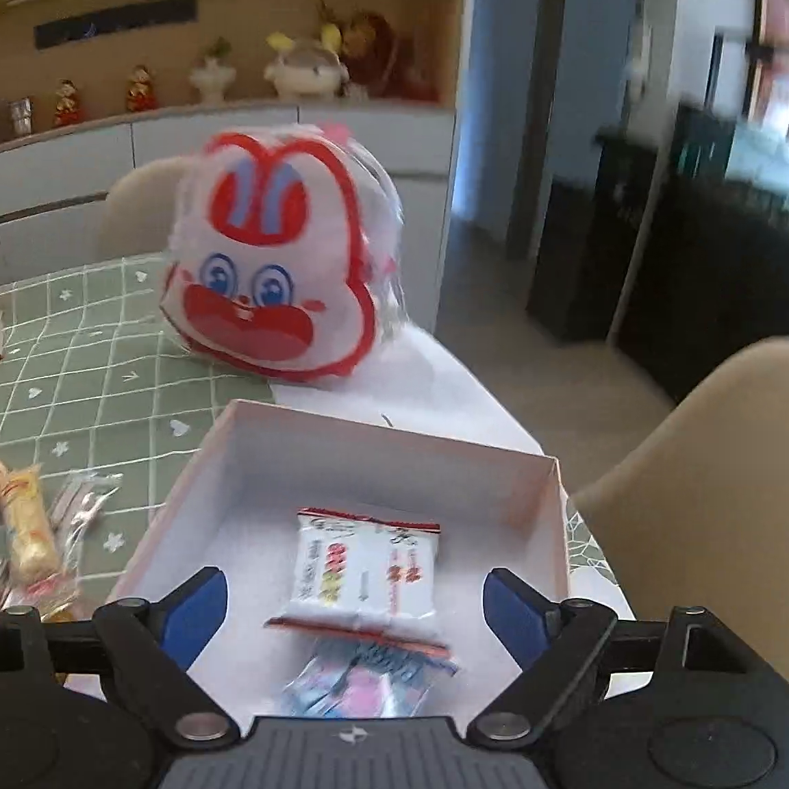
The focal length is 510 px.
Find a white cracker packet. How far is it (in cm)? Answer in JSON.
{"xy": [363, 568], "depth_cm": 25.9}
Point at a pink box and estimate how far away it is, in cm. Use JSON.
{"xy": [541, 512], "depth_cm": 28.9}
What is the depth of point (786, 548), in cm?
37.3
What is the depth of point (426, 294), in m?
1.479
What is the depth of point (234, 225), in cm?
35.5
